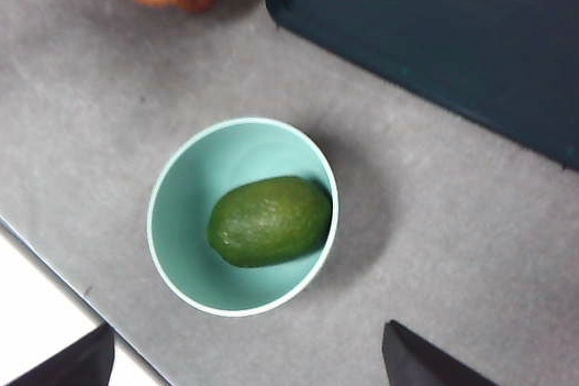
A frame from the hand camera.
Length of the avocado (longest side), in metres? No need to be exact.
0.08
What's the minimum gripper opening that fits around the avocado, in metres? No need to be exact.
0.05
